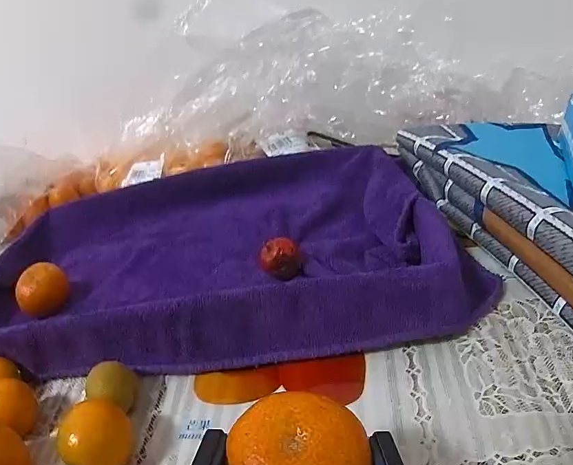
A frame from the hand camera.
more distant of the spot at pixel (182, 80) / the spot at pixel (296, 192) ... The spot at pixel (182, 80).
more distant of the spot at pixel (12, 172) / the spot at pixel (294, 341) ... The spot at pixel (12, 172).
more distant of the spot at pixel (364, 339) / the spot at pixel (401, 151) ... The spot at pixel (401, 151).
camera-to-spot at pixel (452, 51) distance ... 45.3 centimetres.
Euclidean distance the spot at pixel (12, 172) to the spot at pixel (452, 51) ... 52.3 centimetres.
